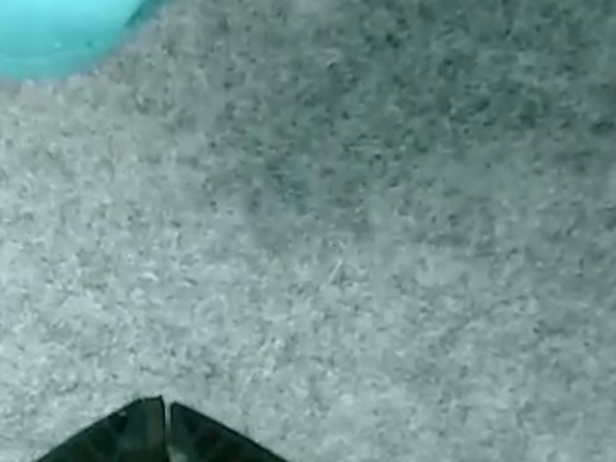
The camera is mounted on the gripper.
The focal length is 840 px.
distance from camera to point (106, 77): 152 millimetres
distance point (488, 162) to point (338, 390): 57 millimetres
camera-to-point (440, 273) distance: 175 millimetres
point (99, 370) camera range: 173 millimetres
